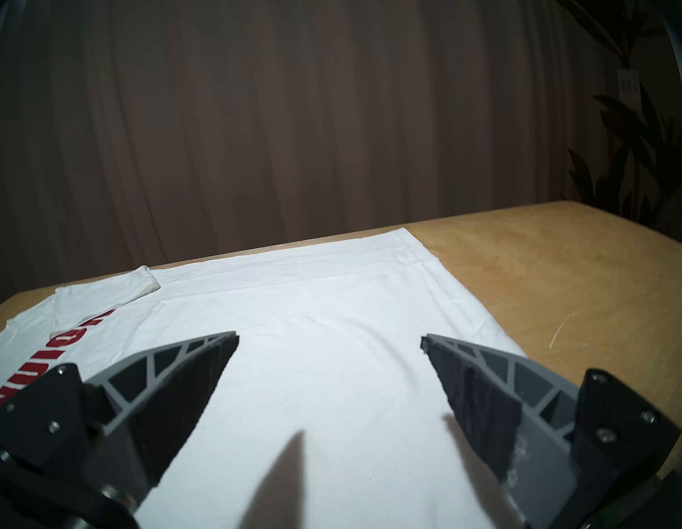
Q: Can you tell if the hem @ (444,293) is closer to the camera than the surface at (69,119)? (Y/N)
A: Y
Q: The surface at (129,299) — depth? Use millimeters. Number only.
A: 339
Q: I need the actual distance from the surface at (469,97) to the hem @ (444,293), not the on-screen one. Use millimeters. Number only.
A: 865
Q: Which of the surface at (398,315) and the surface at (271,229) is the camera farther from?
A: surface at (271,229)
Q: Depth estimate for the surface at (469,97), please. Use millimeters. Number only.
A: 834
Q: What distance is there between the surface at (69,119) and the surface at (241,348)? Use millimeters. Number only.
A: 1236
